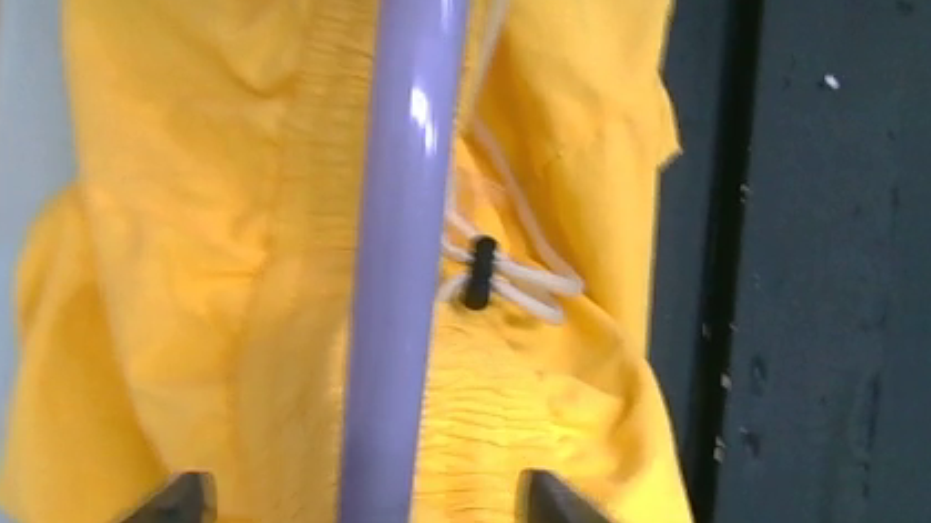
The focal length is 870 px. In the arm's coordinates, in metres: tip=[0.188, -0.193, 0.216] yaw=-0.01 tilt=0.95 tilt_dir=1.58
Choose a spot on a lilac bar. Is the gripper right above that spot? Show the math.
Lilac bar: at (424, 9)
Going straight down, the gripper lands at: (364, 494)
Gap right in the picture ≈ 0.010 m
Gap up in the picture ≈ 0.066 m
Picture right, in the arm's axes = (cos(yaw), sin(yaw)) = (cos(-0.01), sin(-0.01)) = (1.000, -0.010)
Picture up, in the arm's axes = (-sin(yaw), cos(yaw)) = (0.010, 1.000)
Move = gap right × picture right + gap up × picture up = 0.010 × (1.000, -0.010) + 0.066 × (0.010, 1.000) = (0.011, 0.066) m
Target = tip + move = (0.188, -0.193) + (0.011, 0.066) = (0.199, -0.127) m
Distance to move = √(0.011² + 0.066²) = 0.067 m
Lined up (within 0.02 m)? 0.067 ≥ 0.02, so no
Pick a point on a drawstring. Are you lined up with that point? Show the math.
Drawstring: at (533, 286)
Going straight down, the gripper lands at: (364, 494)
Gap right in the picture ≈ 0.048 m
Gap up in the picture ≈ 0.058 m
Picture right, in the arm's axes = (cos(yaw), sin(yaw)) = (cos(-0.01), sin(-0.01)) = (1.000, -0.010)
Picture up, in the arm's axes = (-sin(yaw), cos(yaw)) = (0.010, 1.000)
Move = gap right × picture right + gap up × picture up = 0.048 × (1.000, -0.010) + 0.058 × (0.010, 1.000) = (0.049, 0.058) m
Target = tip + move = (0.188, -0.193) + (0.049, 0.058) = (0.237, -0.135) m
Distance to move = √(0.049² + 0.058²) = 0.076 m
Lined up (within 0.02 m)? 0.076 ≥ 0.02, so no
